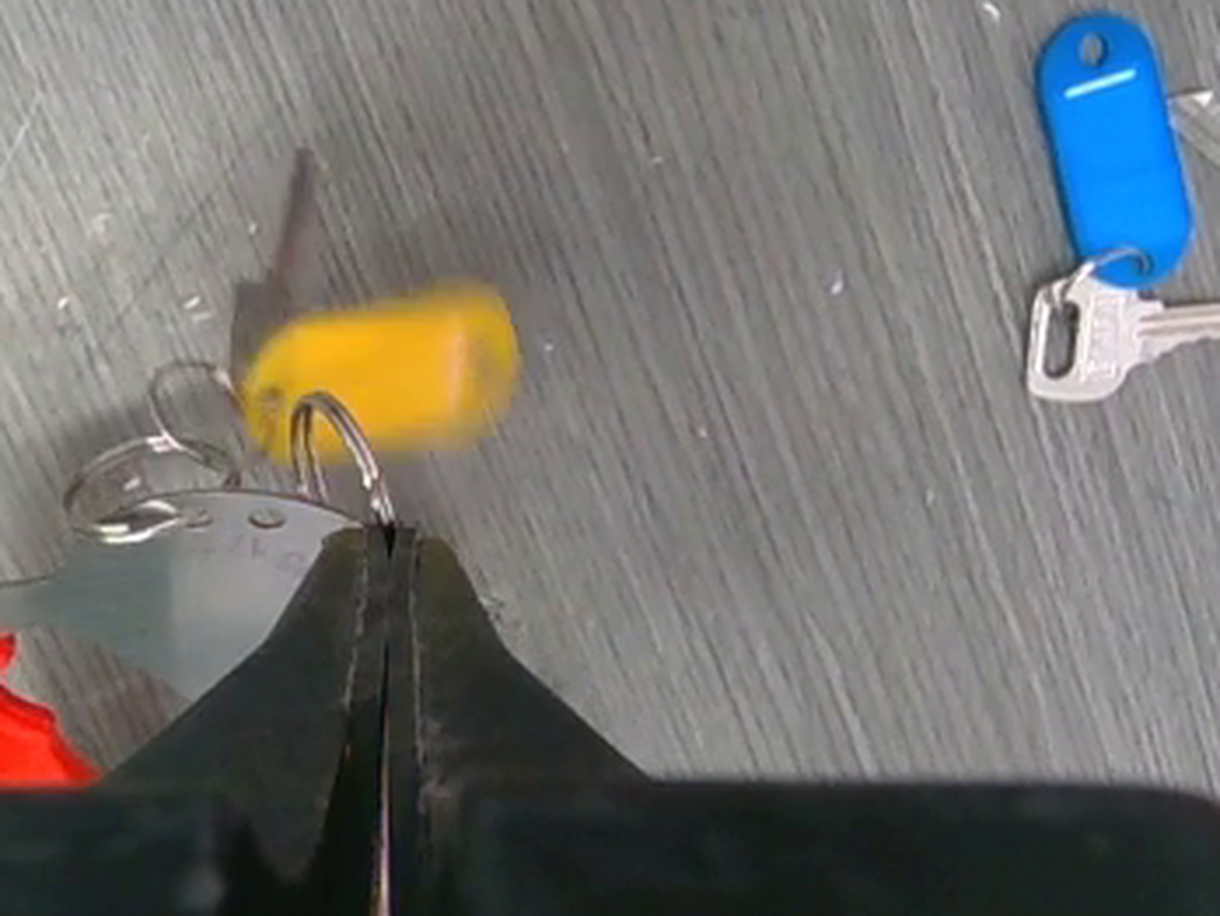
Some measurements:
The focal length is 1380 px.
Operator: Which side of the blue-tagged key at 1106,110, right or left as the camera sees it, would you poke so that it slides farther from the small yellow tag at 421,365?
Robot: Left.
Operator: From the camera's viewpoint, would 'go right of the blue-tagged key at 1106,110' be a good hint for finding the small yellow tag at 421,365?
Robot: No.
